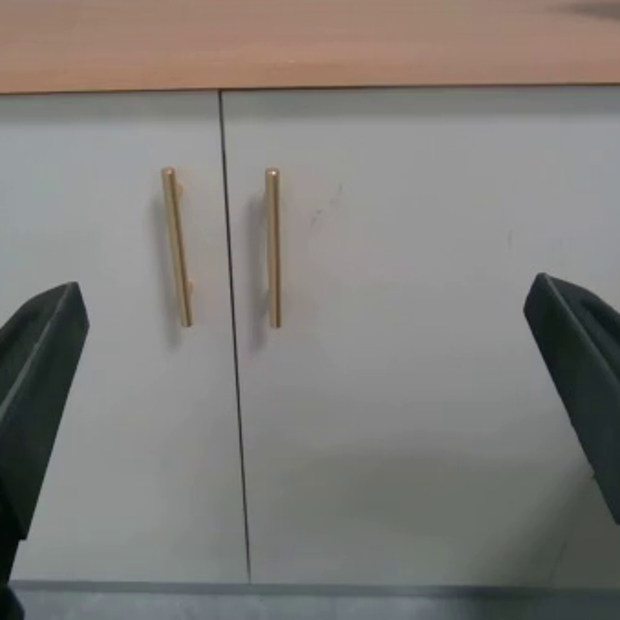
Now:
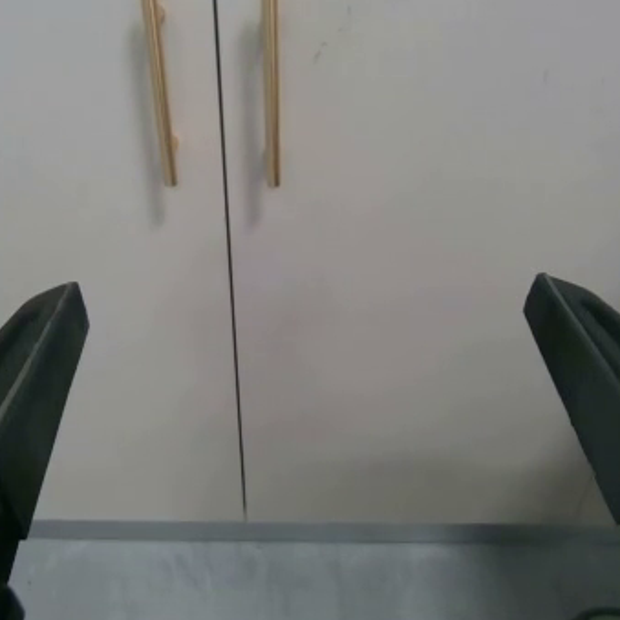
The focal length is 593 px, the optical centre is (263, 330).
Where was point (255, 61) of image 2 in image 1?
[259, 224]
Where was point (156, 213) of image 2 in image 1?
[172, 339]
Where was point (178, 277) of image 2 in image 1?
[191, 388]
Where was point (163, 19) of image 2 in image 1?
[180, 193]
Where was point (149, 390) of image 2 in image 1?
[164, 476]
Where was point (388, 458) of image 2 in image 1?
[378, 530]
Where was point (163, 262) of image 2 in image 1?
[178, 376]
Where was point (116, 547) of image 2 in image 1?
[131, 600]
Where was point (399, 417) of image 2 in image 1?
[388, 498]
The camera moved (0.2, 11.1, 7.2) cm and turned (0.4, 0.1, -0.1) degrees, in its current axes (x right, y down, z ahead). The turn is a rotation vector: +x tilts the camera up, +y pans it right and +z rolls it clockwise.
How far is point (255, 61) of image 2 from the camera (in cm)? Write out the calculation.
Match in image 1: (259, 224)
Lens distortion: small
Without the rotation = (259, 224) rotated by (-0.4, -0.1, 0.1) degrees = (258, 228)
Parallax in y = 228 - 61 = 167 px
Pixels from centre = 228 - 330 = -102 px
Depth = (focal length * move down - pixels from centre * move ahead) / parallax = (593 * 11.1 - (-102) * 7.2) / 167 = (6582.3 - (-734.4)) / 167 = 7316.7 / 167 = 43.8 cm
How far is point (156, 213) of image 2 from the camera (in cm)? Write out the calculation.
Match in image 1: (172, 339)
Lens distortion: small
Without the rotation = (172, 339) rotated by (-0.4, -0.1, 0.1) degrees = (171, 343)
Parallax in y = 343 - 213 = 130 px
Pixels from centre = 343 - 330 = 13 px
Depth = (focal length * move down - pixels from centre * move ahead) / parallax = (593 * 11.1 - 13 * 7.2) / 130 = (6582.3 - 93.6) / 130 = 6488.7 / 130 = 49.9 cm
